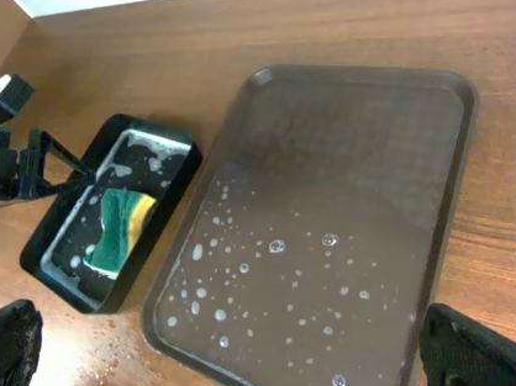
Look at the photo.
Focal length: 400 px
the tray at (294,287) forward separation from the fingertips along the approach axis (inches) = 11
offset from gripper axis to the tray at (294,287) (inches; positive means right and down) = (3, 9)
